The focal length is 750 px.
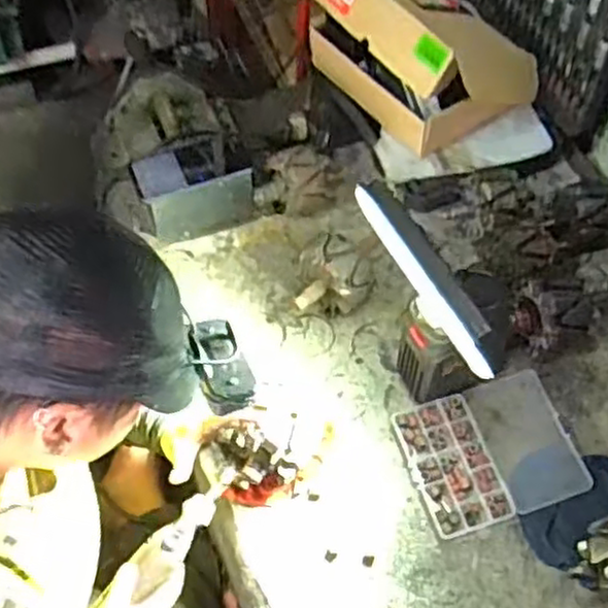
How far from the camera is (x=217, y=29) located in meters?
2.039

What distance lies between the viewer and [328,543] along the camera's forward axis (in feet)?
2.825

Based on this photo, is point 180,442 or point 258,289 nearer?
point 180,442

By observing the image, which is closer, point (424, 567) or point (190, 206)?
point (424, 567)

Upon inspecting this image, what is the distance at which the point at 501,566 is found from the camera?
0.852 meters

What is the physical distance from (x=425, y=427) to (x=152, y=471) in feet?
1.267

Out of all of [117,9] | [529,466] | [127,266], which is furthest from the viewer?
[117,9]

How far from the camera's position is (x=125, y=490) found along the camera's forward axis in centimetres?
101.0

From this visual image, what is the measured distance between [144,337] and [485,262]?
0.613m

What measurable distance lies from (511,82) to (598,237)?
26.7 cm

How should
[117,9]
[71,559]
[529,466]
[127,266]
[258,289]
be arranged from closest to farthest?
1. [127,266]
2. [71,559]
3. [529,466]
4. [258,289]
5. [117,9]

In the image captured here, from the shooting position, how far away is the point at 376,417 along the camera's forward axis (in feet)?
3.151

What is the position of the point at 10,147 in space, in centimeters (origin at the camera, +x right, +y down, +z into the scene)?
(-79.7, -41.2, 213.4)

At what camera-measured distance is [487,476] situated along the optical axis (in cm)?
90.2

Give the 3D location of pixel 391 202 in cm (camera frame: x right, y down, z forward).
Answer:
(8.8, -9.8, 77.3)

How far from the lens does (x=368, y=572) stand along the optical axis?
84.3cm

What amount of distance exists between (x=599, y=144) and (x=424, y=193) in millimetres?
317

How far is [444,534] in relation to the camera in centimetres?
86.6

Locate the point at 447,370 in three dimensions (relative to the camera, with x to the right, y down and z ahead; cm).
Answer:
(17.3, 8.2, 89.3)

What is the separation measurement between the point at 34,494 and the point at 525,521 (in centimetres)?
56.6

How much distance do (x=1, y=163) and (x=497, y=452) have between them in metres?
1.715

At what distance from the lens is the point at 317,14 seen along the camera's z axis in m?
1.262

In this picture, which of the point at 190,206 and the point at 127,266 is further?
the point at 190,206
